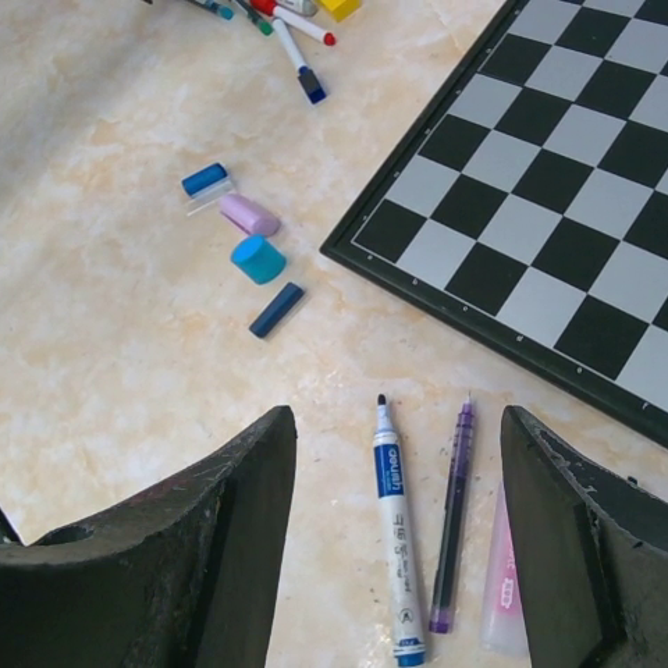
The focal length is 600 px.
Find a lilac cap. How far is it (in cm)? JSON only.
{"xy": [244, 212], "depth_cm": 40.9}
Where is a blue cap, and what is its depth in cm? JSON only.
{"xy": [256, 258], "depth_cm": 38.5}
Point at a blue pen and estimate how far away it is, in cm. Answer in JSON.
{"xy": [387, 458], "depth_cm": 32.3}
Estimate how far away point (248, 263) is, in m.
0.386
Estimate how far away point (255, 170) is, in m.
0.450
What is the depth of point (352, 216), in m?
0.381
